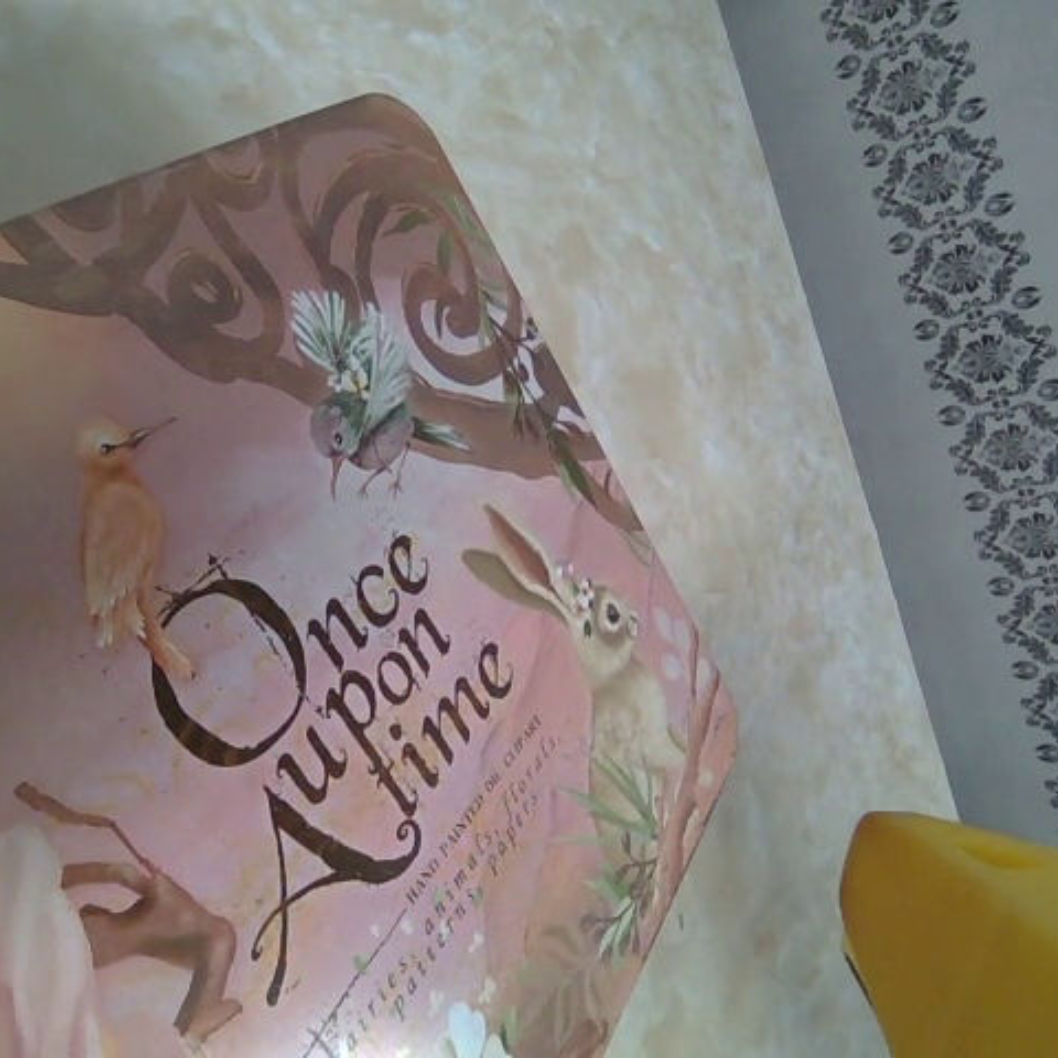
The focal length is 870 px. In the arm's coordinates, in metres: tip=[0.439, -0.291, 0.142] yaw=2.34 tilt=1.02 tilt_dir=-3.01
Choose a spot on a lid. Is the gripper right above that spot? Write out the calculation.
Lid: pixel (265, 662)
Going straight down, the gripper lands at: (214, 839)
Gap right in the image ~ 0.005 m
Gap up in the image ~ 0.026 m
Image right, in the arm's axes = (cos(yaw), sin(yaw)) = (cos(2.34), sin(2.34)) = (-0.696, 0.718)
Image up, in the arm's axes = (-sin(yaw), cos(yaw)) = (-0.718, -0.696)
Move = gap right * image right + gap up * image up = 0.005 * (-0.696, 0.718) + 0.026 * (-0.718, -0.696) = (-0.022, -0.015) m
New position = tip + move = (0.439, -0.291) + (-0.022, -0.015) = (0.417, -0.306) m
Length of the move = sqrt((-0.022)**2 + (-0.015)**2) = 0.027 m
Lined up (within 0.02 m)? 0.027 >= 0.02, so no
